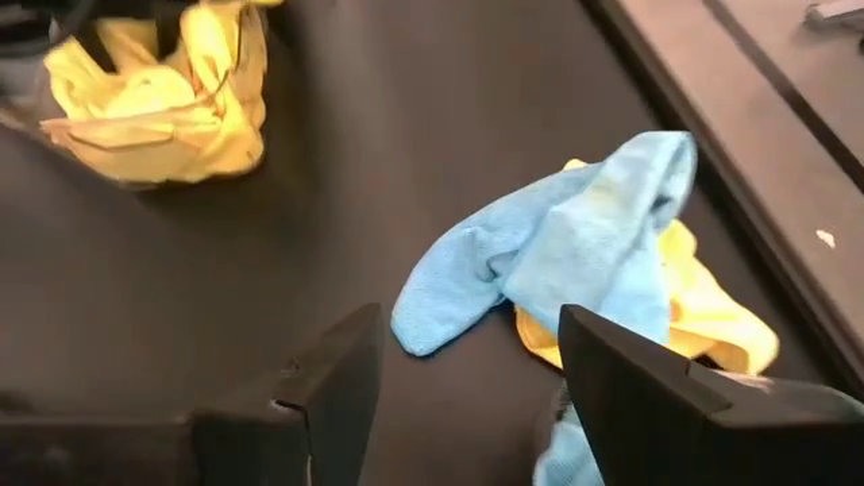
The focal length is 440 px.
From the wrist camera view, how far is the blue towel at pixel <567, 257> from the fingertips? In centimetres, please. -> 21.5 cm
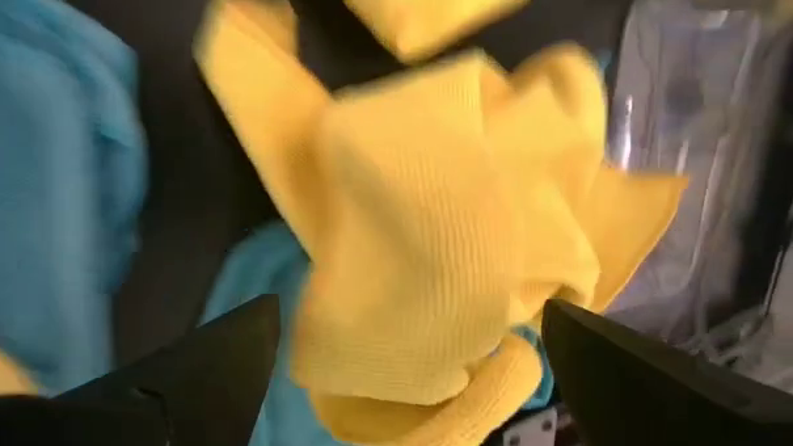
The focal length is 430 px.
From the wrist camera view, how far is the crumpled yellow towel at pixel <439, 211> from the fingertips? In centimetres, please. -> 3.3 cm
